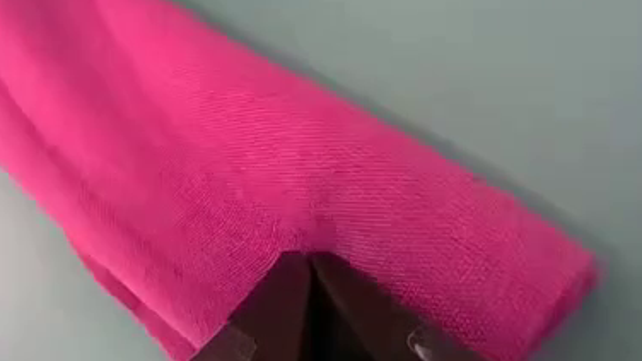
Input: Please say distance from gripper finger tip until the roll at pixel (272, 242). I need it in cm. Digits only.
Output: 1.1
